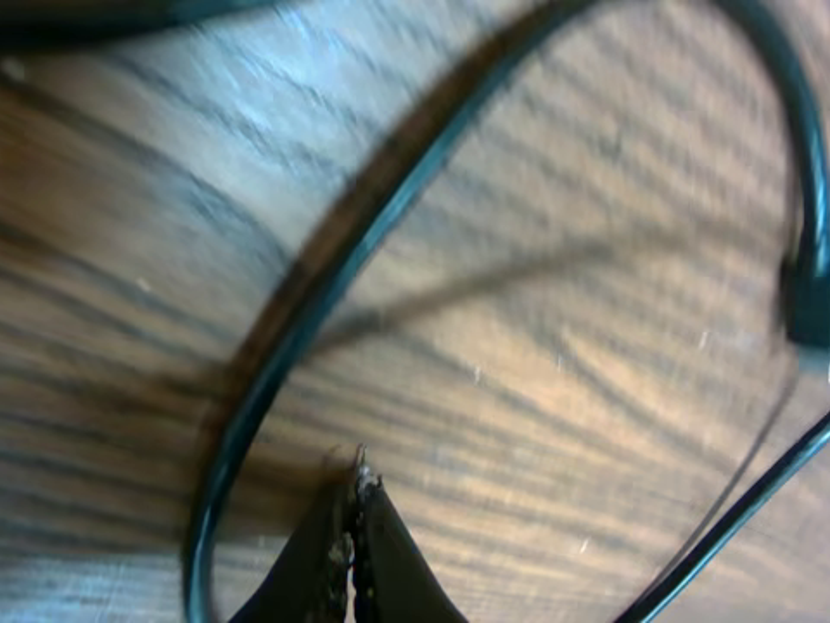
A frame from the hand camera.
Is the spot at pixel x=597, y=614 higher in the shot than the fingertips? no
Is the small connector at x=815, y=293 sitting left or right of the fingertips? right
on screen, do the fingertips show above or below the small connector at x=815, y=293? below
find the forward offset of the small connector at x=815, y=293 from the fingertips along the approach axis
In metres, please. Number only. 0.051
